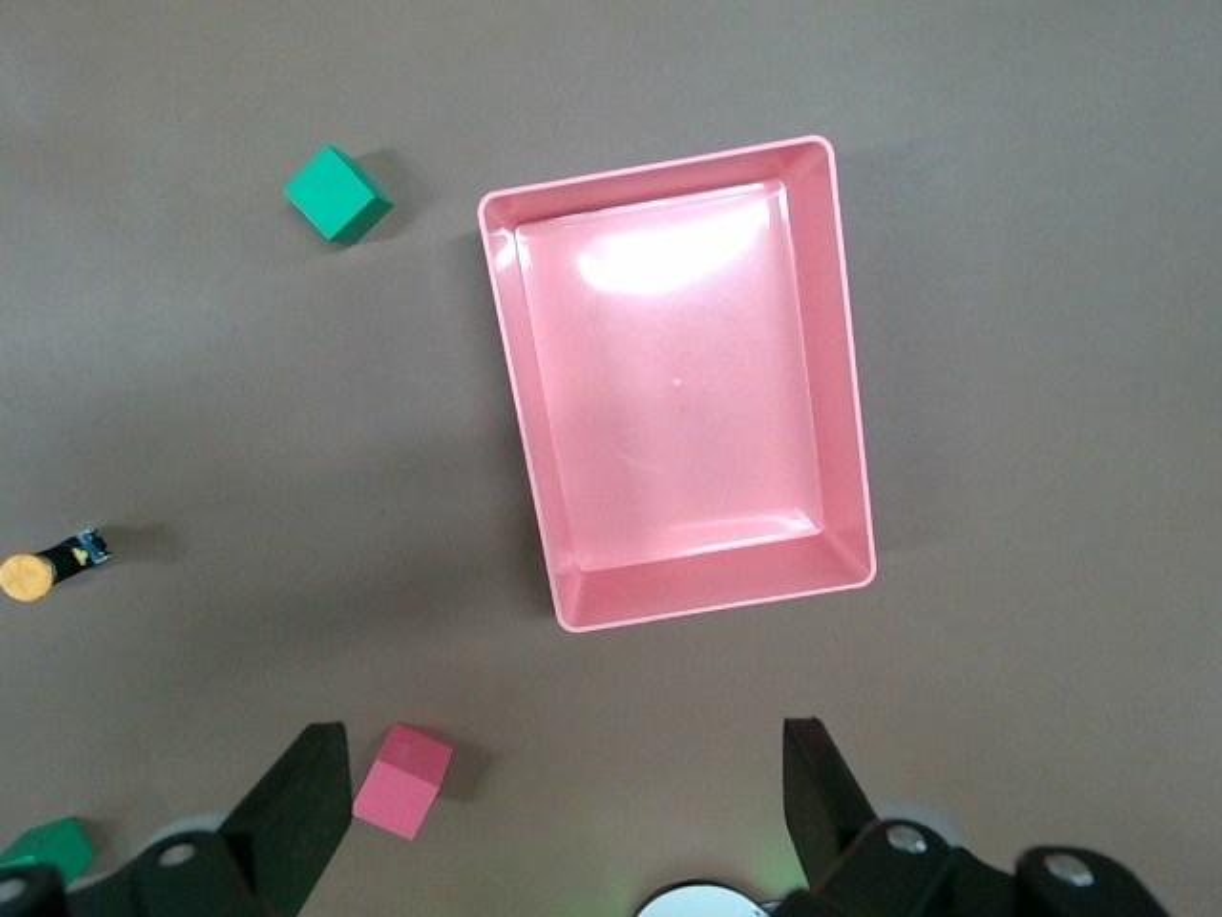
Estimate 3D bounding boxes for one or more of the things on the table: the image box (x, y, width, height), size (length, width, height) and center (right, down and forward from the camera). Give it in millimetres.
green cube: [284, 145, 109, 100], [53, 53, 51], [-202, -199, 563] mm
pink plastic tray: [479, 138, 395, 492], [324, 248, 80], [54, -51, 575] mm

